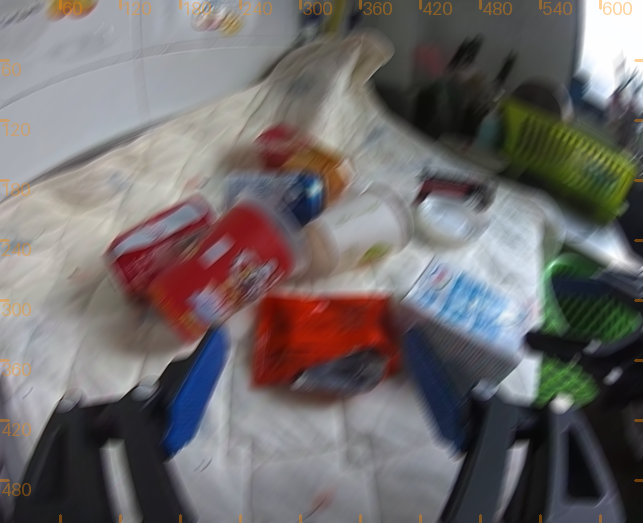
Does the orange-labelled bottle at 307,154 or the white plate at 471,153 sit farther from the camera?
the white plate
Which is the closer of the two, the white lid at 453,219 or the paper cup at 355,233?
the paper cup
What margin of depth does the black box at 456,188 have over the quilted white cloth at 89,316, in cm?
about 17.1cm
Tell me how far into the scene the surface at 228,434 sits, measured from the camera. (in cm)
about 16.4cm
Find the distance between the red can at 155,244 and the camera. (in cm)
about 22.1cm
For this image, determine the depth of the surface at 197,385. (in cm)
about 8.5cm
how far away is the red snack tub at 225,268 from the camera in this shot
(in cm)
about 20.0cm
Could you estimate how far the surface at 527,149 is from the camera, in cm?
about 52.5cm
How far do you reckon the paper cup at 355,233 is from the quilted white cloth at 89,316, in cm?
about 27.2cm
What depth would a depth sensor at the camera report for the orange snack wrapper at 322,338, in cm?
about 20.8cm
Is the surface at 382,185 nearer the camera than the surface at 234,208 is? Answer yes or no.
no
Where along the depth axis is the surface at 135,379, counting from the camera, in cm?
about 18.0cm
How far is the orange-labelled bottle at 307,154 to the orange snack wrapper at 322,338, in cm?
about 25.1cm
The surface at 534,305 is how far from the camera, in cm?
about 26.7cm
